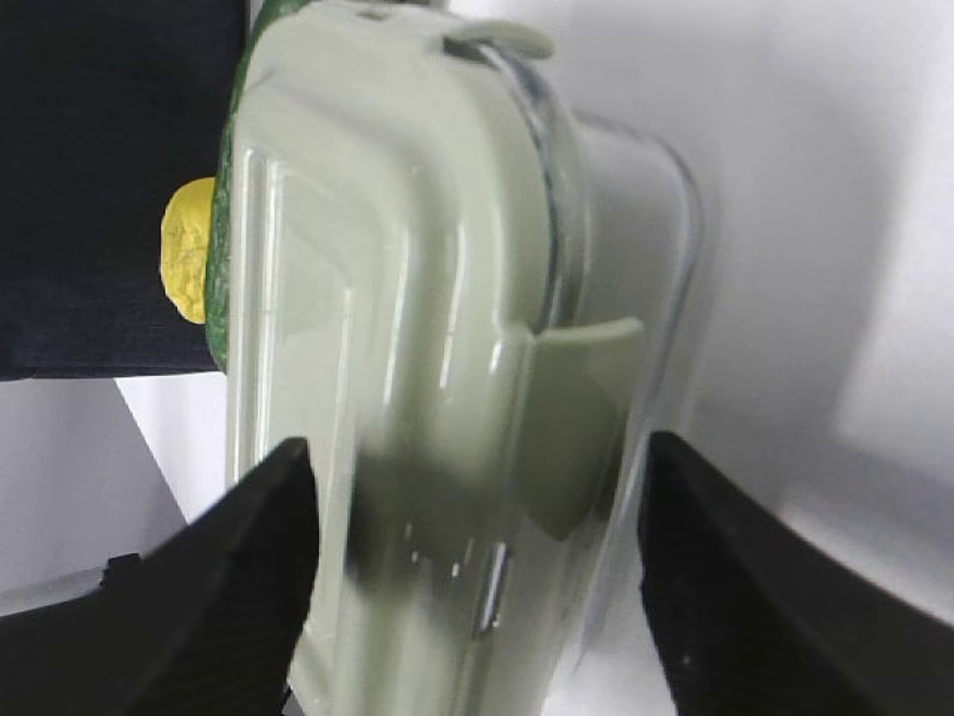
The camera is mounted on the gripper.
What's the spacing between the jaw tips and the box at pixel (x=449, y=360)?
About 34 mm.

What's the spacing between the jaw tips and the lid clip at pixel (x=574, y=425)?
About 30 mm.

